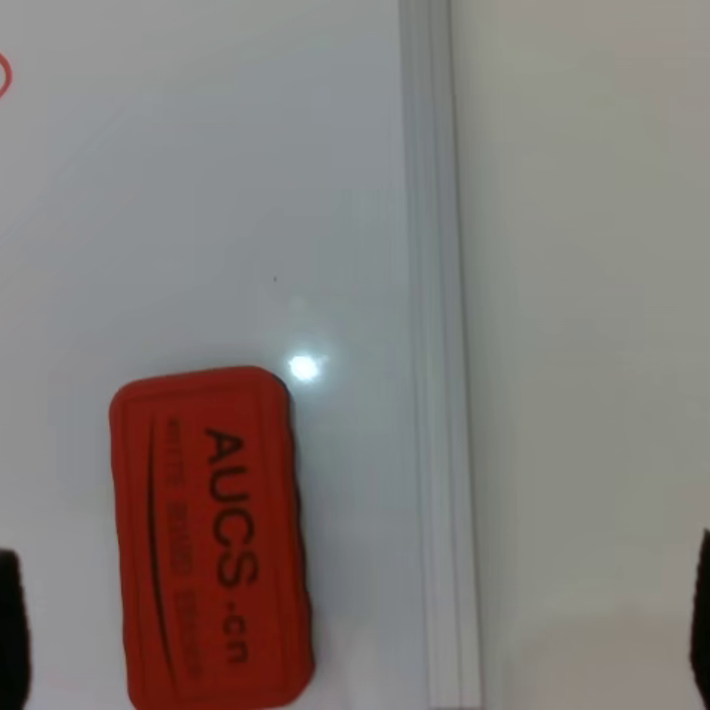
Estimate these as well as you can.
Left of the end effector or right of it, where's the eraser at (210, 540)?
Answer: My answer: left.
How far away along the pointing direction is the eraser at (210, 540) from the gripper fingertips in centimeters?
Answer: Around 13.8 cm forward.
